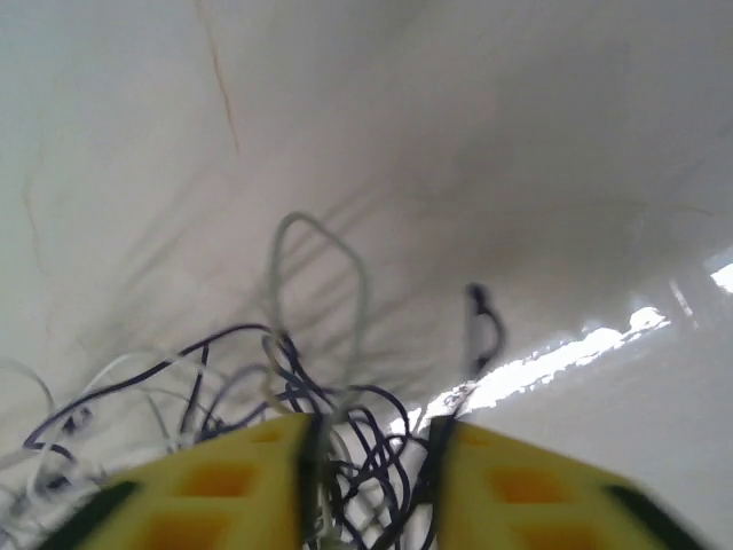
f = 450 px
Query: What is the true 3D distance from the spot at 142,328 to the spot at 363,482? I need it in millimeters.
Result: About 101 millimeters
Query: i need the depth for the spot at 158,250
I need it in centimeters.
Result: About 15.7 centimeters
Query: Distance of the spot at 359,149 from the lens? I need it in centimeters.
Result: About 11.9 centimeters
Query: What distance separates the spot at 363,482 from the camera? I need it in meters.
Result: About 0.156 meters
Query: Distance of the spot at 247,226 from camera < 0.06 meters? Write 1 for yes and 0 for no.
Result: 0
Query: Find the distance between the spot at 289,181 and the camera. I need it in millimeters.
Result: About 130 millimeters
